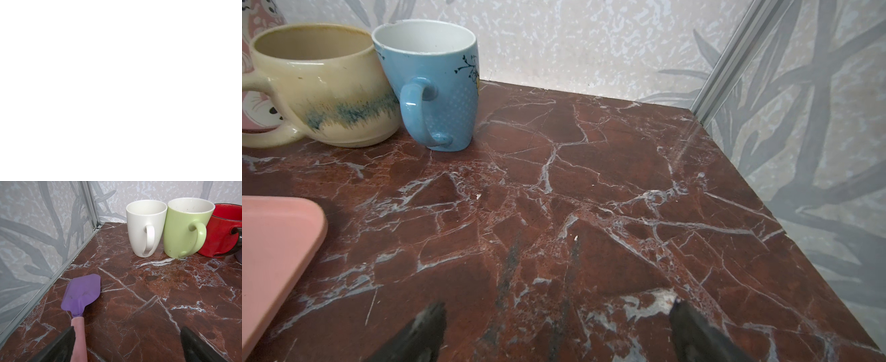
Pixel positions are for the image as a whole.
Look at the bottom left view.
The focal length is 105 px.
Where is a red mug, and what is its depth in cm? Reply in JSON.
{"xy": [229, 231], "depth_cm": 19.6}
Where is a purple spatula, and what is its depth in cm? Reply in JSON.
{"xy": [82, 292], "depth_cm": 18.4}
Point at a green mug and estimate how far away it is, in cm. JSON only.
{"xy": [185, 229], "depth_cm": 19.2}
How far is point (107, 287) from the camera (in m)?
0.217
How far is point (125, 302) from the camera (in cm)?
19.2
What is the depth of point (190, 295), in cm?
19.4
